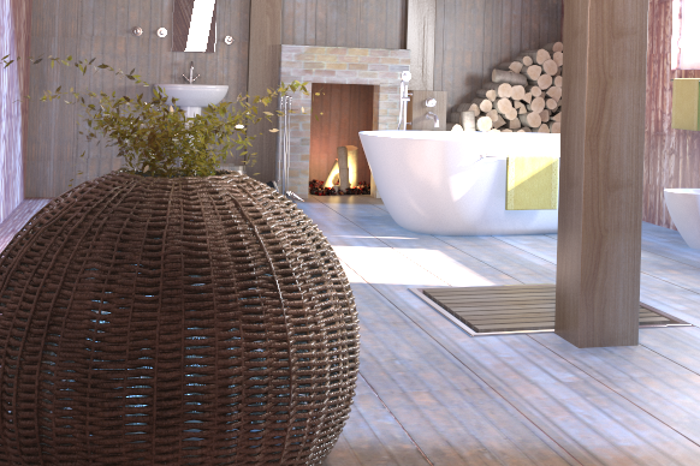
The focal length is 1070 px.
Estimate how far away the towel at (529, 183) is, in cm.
698.9
